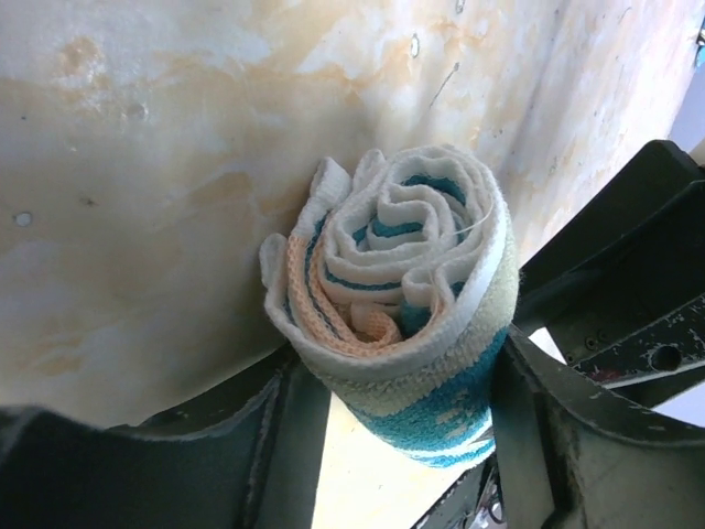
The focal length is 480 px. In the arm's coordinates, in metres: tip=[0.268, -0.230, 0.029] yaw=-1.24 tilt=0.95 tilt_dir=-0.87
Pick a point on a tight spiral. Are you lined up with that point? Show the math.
Tight spiral: pixel (402, 292)
Going straight down, the gripper lands at: (355, 300)
Offset right in the picture ~ -0.028 m, ignoring height (the point only appears right of the landing spot because of the viewpoint)
Offset up in the picture ~ 0.038 m
Picture right, in the arm's axes = (cos(yaw), sin(yaw)) = (cos(-1.24), sin(-1.24)) = (0.325, -0.946)
Picture up, in the arm's axes = (-sin(yaw), cos(yaw)) = (0.946, 0.325)
Move = offset right * picture right + offset up * picture up = -0.028 * (0.325, -0.946) + 0.038 * (0.946, 0.325) = (0.027, 0.039) m
New position = tip + move = (0.268, -0.230) + (0.027, 0.039) = (0.295, -0.191) m
Distance to move = sqrt(0.027**2 + 0.039**2) = 0.047 m
Lined up (within 0.02 m)? 0.047 >= 0.02, so no
